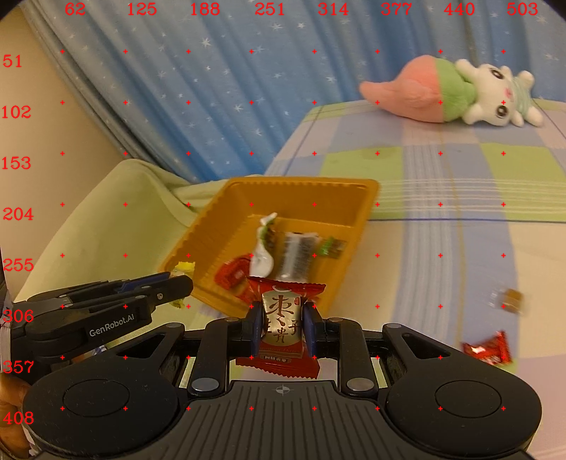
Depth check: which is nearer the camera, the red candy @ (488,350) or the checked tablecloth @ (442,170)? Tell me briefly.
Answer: That would be the red candy.
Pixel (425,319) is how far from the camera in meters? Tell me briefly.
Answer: It's 0.235 meters away.
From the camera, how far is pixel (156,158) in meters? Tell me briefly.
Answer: About 1.149 meters.
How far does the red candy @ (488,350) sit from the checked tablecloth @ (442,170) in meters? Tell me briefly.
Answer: Looks like 0.276 meters.
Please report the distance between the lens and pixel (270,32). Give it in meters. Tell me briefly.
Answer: 0.558 meters or so.
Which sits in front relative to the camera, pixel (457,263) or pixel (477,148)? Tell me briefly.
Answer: Pixel (457,263) is the nearer one.
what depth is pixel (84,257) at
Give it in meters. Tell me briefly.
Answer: It's about 0.854 meters away.
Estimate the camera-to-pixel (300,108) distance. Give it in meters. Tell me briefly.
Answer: About 0.760 meters.
